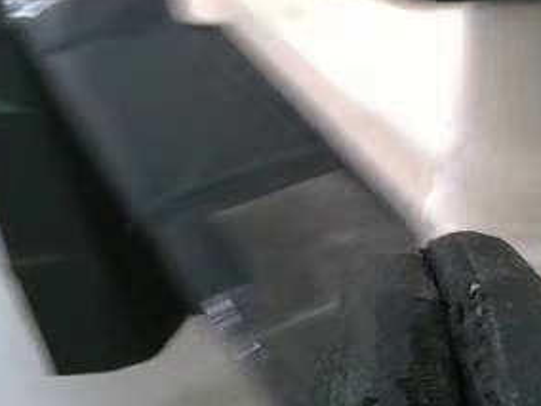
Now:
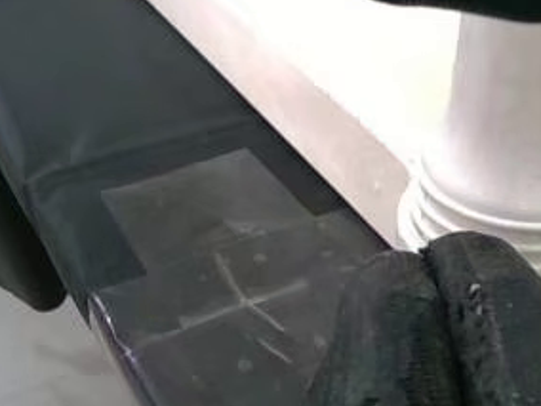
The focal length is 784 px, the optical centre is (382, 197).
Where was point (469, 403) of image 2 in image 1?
on the gripper
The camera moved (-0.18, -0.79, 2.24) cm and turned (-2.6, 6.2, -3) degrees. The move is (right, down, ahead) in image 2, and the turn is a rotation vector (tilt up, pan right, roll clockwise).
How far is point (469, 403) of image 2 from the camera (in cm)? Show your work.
Same point in image 1: it moves with the camera, so can't triangulate
Estimated depth ≈ 6.5 cm
